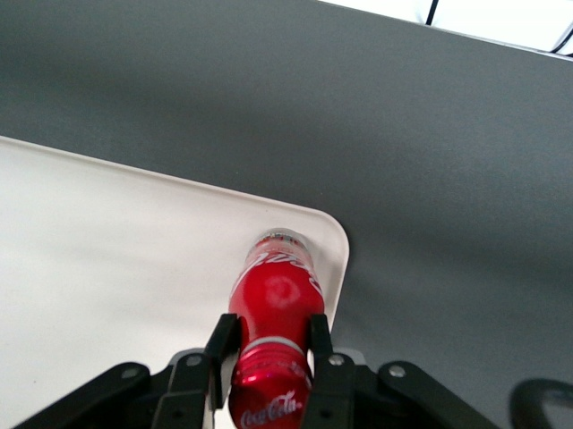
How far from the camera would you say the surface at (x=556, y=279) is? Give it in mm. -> Its depth is about 299 millimetres.
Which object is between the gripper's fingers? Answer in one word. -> Bottle
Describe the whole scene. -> A black robot gripper at the bottom of the view has its fingers on either side of a small red Coca-Cola bottle. Behind the bottle is a white tray with rounded corners, set against a plain dark grey surface. A bright area with a couple of dark cable-like lines shows in the top right corner.
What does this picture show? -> A black gripper holds a red Coca-Cola bottle over a white tray on a grey surface.
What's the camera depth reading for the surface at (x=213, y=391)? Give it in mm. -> About 111 millimetres from the camera.
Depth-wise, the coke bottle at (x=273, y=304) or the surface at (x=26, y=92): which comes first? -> Looks like the coke bottle at (x=273, y=304).
